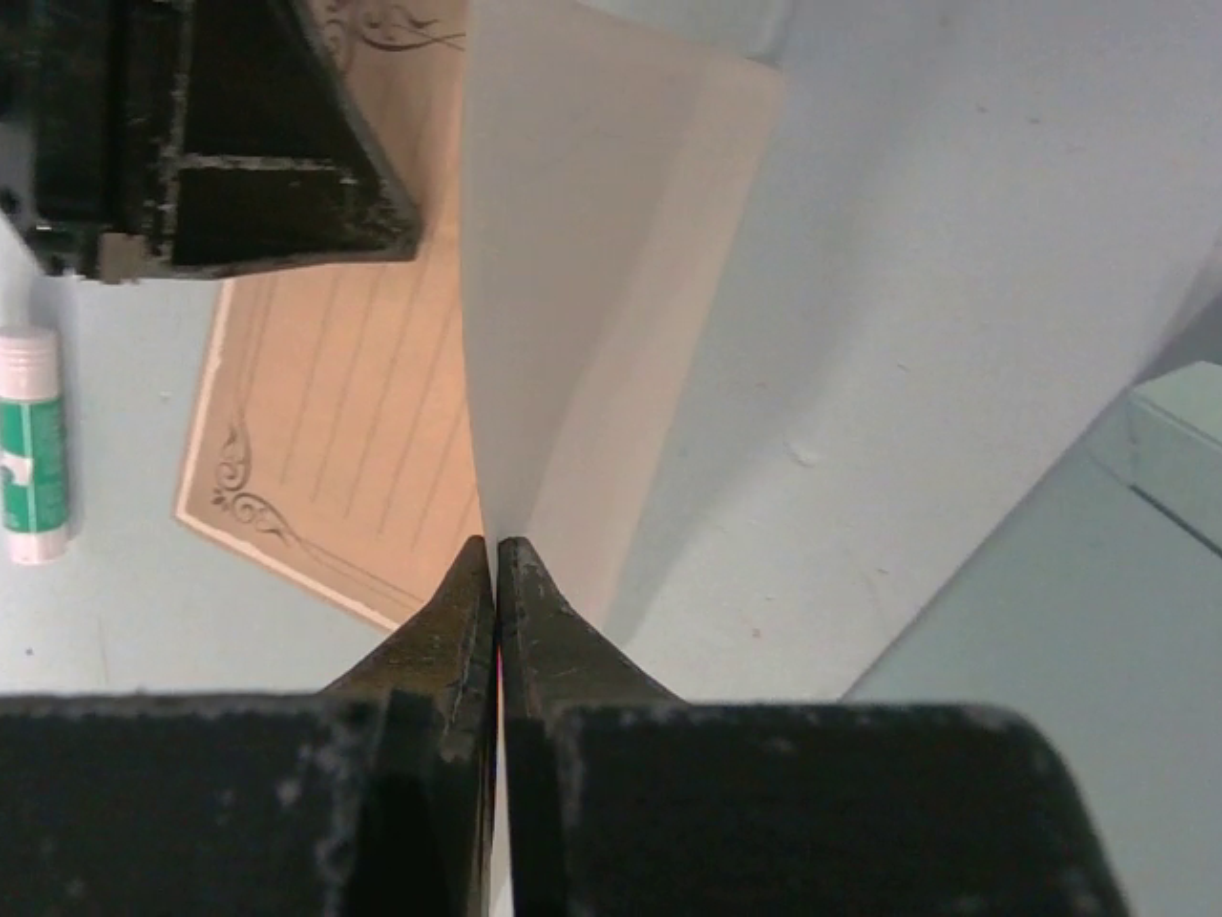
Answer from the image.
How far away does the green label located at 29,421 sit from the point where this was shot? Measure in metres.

0.271 metres.

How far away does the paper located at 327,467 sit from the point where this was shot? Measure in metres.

0.255 metres.

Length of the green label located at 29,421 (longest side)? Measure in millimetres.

45 millimetres.

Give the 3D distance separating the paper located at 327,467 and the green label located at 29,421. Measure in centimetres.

10.5 centimetres.

